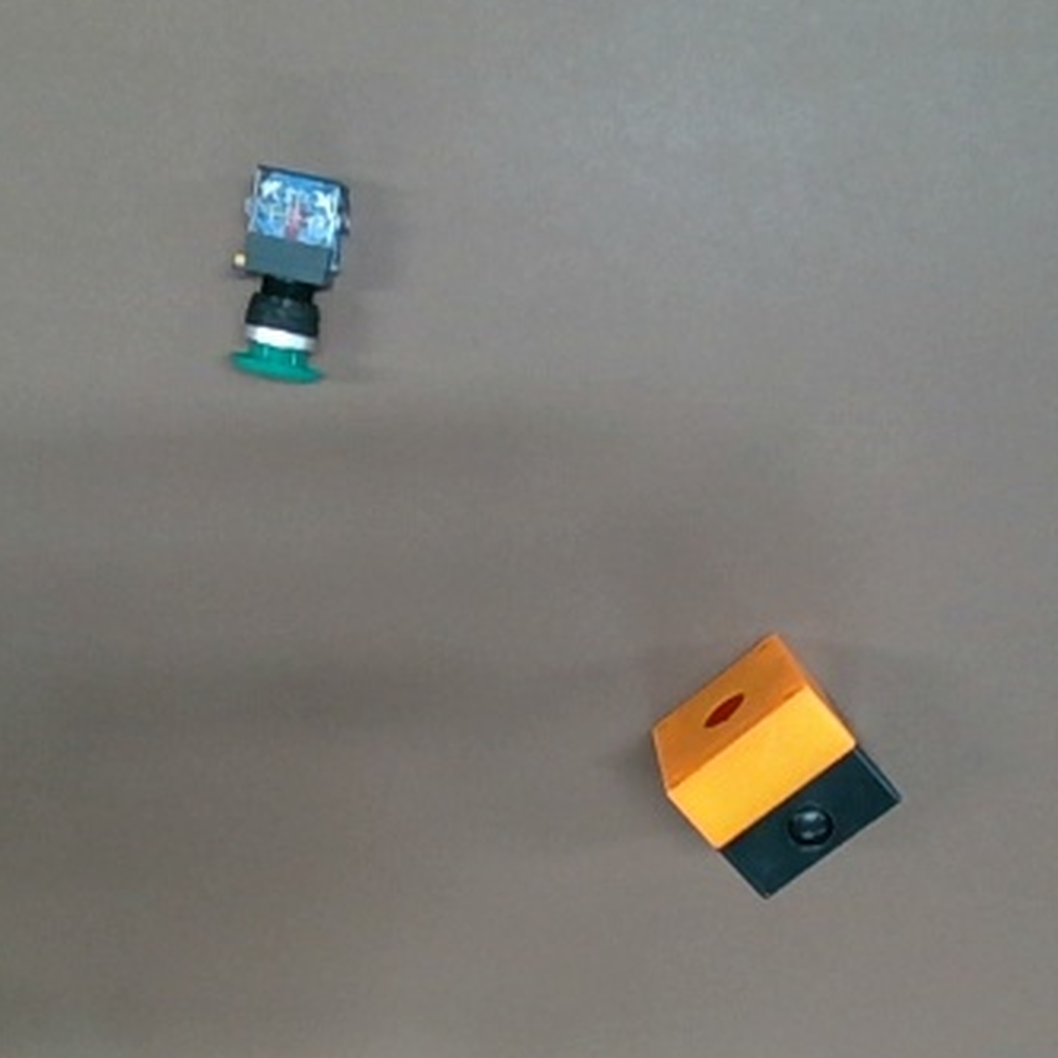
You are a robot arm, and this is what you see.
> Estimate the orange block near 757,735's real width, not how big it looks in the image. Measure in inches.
~3 inches
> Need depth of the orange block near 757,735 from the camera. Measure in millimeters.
~491 millimeters
